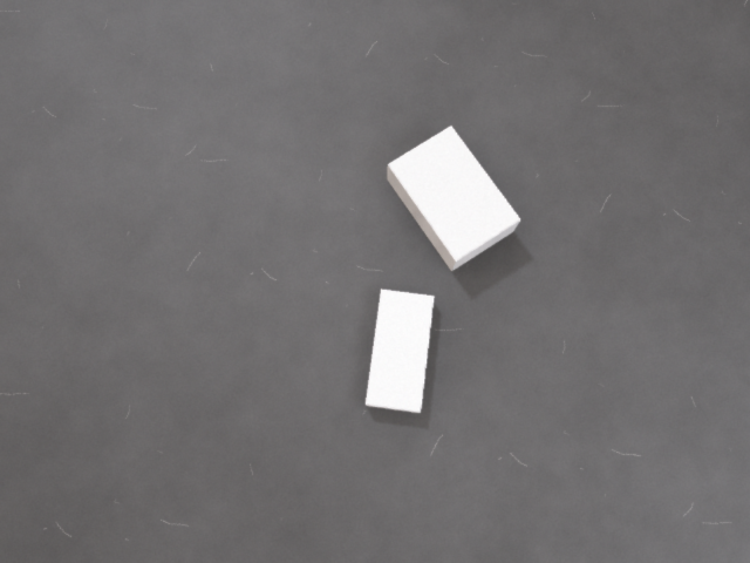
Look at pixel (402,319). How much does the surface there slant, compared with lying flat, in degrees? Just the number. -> 0
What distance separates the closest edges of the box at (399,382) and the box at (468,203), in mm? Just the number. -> 21
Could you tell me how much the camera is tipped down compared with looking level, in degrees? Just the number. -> 76
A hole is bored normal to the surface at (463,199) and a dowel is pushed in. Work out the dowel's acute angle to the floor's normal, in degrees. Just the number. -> 0
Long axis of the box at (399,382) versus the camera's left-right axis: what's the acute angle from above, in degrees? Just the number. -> 82
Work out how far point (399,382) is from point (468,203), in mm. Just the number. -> 110
